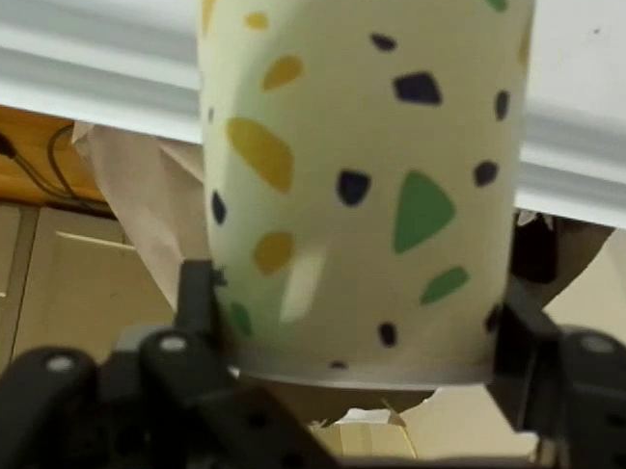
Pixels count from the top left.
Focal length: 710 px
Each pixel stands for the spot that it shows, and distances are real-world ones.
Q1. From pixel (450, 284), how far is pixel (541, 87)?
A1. 19.1 centimeters

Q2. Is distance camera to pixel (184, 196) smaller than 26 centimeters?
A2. no

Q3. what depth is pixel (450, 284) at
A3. 13.4 centimeters

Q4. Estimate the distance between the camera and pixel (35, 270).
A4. 166.8 centimeters

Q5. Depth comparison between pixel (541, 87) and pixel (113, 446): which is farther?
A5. pixel (541, 87)

